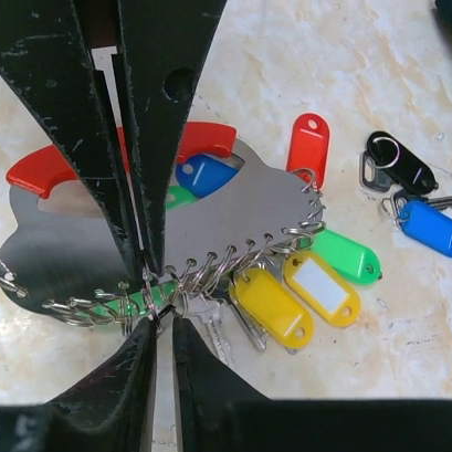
Moving the center of a region of interest from the blue key seen at column 203, row 174 over to the black key tag seen at column 390, row 155, is the horizontal move to the left or right?
right

With x increasing rightward in the image, would sorting the list [the blue key seen at column 203, row 174, the green key seen at column 356, row 262] by descending x leave it unchanged?
no

Reading the photo right to left like a line of Arabic text, do you come to the green key seen at column 356, row 262 after or before the photo's centre?
before

